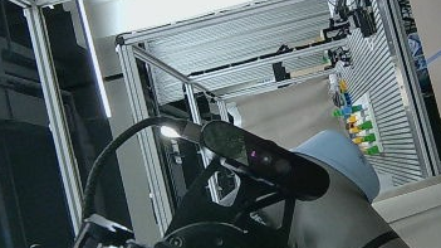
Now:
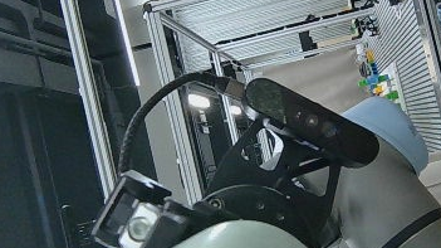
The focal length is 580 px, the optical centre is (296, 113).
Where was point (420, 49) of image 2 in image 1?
[393, 80]
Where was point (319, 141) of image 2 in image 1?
moved
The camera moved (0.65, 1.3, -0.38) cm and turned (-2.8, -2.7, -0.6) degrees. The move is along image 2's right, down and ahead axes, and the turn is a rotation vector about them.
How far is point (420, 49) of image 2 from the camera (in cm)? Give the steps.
In image 1: (393, 80)
Lens distortion: small
Without the rotation = (393, 80) rotated by (2.8, 2.7, 0.6) degrees = (422, 52)
Disparity in y = 52 - 49 = 3 px, too small to triangulate
Depth by eye ≈ 207.0 cm
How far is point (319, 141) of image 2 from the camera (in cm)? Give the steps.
In image 1: it moved, so can't triangulate
Depth by eye ≈ 32.5 cm
